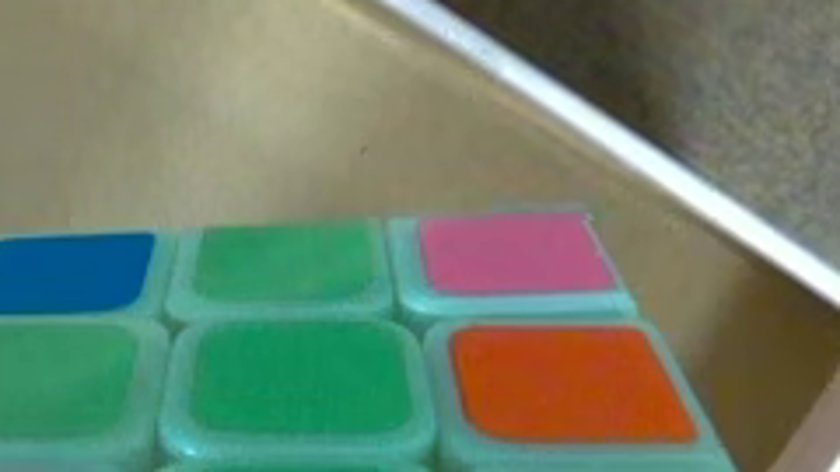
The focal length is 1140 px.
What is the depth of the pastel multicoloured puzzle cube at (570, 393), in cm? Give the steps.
True span ≈ 1.8 cm
Edge pixels: (434, 401), (689, 387)
Span in the image = √((689 - 434)² + (401 - 387)²) = 255 px
Distance from the camera = focal length × true span / span in the image = 1140 × 1.8 / 255 = 8.0 cm
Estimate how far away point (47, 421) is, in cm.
7.9
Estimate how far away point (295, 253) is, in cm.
9.8
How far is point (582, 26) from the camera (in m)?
0.22
